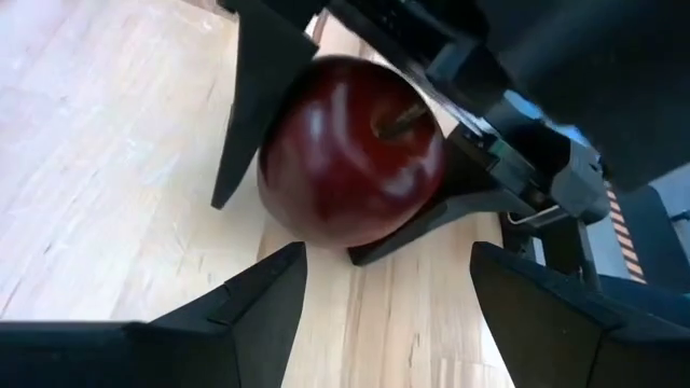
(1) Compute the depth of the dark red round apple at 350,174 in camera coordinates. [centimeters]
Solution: 10.6 centimeters
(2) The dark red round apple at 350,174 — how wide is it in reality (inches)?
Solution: 2.2 inches
